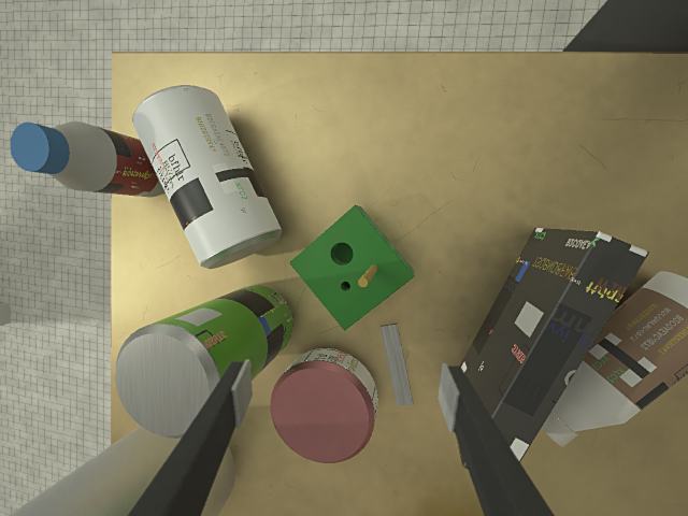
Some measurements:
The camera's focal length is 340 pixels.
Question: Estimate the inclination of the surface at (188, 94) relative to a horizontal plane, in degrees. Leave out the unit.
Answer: 48

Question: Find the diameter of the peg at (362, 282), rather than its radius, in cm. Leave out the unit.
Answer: 0.5

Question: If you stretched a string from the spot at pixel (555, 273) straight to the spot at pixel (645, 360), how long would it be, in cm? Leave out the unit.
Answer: 8.4

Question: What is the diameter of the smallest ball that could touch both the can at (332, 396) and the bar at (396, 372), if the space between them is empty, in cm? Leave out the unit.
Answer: 1.3

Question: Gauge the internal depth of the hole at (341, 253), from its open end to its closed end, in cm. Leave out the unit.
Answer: 1.6

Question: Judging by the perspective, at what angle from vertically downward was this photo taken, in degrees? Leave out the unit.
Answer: 13

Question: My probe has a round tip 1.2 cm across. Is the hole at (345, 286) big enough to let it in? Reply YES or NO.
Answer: NO

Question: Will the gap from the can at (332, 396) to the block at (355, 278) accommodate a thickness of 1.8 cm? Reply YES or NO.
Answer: YES

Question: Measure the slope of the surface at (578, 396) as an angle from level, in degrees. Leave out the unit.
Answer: 43

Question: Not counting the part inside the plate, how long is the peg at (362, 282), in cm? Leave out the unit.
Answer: 5.9

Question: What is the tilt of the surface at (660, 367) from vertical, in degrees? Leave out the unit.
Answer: 89

